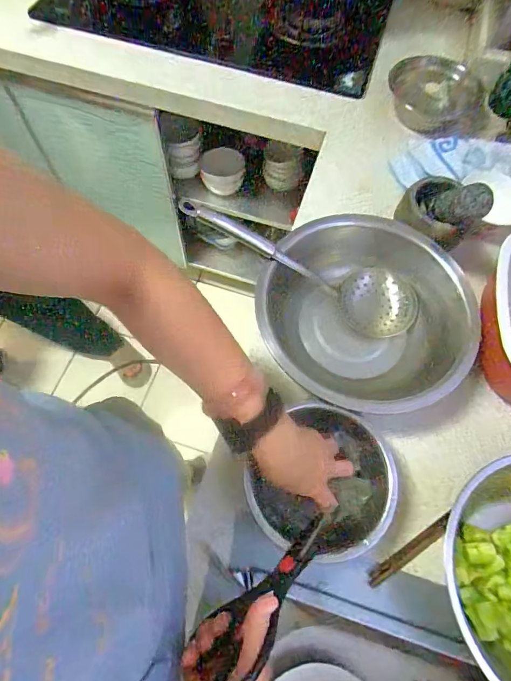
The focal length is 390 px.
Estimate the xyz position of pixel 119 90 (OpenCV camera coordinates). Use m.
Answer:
(-0.273, -0.502, 0.783)

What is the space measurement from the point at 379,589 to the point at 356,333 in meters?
0.312

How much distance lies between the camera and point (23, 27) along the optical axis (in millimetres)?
893

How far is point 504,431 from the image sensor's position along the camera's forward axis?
516 mm

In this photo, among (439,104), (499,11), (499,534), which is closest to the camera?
(499,534)

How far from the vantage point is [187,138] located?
3.001 feet

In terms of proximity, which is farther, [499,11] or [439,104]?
[499,11]

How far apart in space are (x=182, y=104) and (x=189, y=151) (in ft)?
0.590

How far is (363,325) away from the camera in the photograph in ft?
1.820

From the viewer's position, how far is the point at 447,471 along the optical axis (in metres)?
0.496

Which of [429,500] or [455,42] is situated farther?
[455,42]

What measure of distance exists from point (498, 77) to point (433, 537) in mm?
834

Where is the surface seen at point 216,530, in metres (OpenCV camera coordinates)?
(-0.045, 0.219, 0.447)

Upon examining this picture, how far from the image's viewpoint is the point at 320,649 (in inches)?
22.17

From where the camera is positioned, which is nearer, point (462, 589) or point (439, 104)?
point (462, 589)

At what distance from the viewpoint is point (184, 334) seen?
0.350 meters

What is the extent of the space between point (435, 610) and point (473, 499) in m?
0.137

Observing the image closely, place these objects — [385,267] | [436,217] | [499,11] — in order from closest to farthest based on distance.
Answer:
[436,217] → [385,267] → [499,11]

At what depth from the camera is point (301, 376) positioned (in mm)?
464

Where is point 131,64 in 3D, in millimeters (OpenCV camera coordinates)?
(-238, -528, 747)

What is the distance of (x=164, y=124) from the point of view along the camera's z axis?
33.92 inches

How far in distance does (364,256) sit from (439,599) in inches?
17.34

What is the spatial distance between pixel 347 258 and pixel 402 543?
382 millimetres
